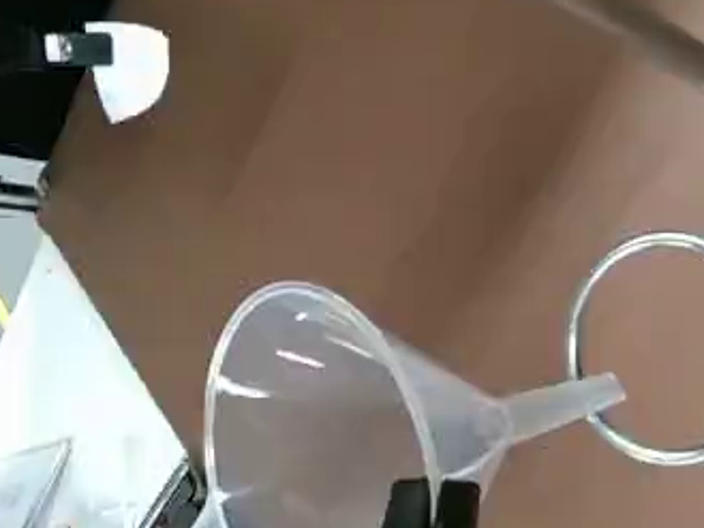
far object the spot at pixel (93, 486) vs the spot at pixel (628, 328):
The spot at pixel (93, 486).
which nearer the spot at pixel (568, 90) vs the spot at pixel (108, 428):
The spot at pixel (568, 90).
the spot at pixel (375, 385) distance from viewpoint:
244 mm.
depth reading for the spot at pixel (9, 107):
1270 mm.
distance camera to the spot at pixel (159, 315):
1095 mm.
